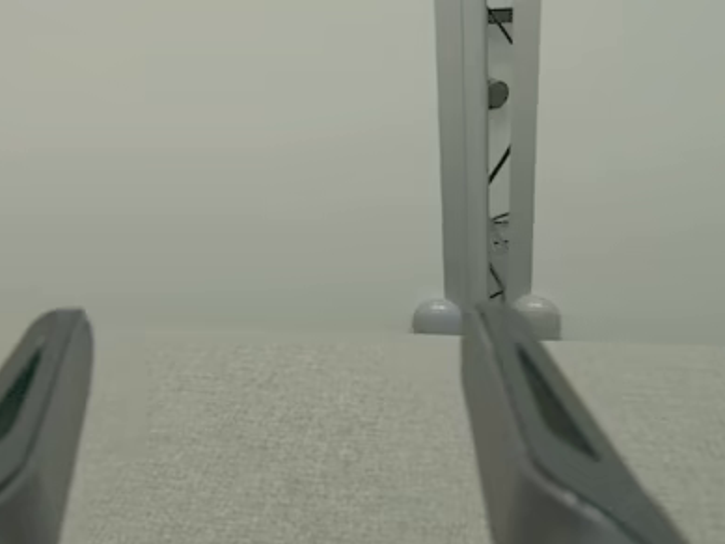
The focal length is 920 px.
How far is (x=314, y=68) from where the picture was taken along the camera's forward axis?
2.170 feet

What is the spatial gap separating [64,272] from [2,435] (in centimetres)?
71.9

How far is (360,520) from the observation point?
30.1 cm

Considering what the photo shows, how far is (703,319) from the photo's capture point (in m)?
0.71

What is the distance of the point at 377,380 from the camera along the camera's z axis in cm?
39.3

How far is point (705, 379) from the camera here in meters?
0.39

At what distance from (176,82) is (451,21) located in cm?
20.8

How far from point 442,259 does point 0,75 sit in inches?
14.77

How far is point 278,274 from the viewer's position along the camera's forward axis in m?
0.74

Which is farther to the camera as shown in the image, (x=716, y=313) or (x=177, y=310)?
(x=177, y=310)

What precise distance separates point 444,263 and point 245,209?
0.527 ft

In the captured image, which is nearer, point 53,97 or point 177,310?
point 53,97

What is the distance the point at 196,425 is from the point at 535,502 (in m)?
0.29

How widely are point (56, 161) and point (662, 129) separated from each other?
1.499ft

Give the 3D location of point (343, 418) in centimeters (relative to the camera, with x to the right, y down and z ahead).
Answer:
(-0.9, 5.8, 36.4)

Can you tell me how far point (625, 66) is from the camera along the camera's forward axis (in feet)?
2.09

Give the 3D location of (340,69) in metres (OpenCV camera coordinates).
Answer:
(-0.018, -0.145, 0.659)

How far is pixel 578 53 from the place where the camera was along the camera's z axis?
0.64 m

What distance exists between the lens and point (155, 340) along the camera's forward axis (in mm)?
440

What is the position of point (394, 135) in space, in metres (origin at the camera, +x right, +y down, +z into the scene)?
(0.021, -0.100, 0.676)
